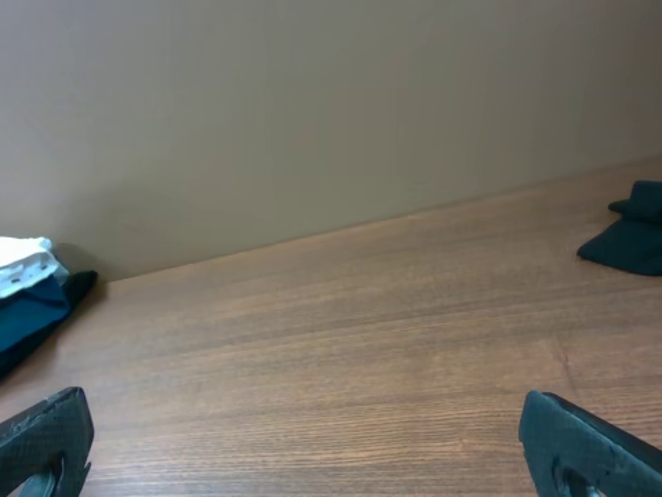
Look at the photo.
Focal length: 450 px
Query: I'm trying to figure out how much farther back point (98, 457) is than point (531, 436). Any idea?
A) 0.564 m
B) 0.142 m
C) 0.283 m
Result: C
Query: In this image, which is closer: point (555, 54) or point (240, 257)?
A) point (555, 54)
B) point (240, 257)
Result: A
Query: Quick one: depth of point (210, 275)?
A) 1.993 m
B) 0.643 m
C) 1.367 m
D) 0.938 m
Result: B
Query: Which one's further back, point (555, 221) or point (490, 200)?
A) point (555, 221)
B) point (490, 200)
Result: B
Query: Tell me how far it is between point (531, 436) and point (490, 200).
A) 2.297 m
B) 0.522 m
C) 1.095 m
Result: B
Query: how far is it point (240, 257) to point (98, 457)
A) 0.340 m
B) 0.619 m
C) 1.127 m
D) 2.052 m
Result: A
